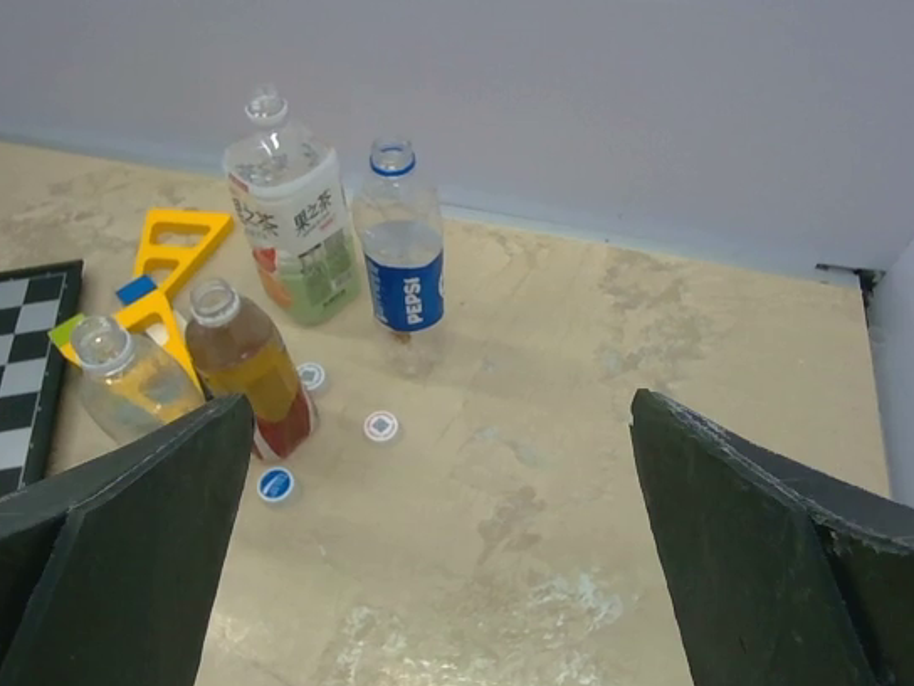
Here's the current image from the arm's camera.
| width of the bottle at pixel (284, 175) | 3.4 inches |
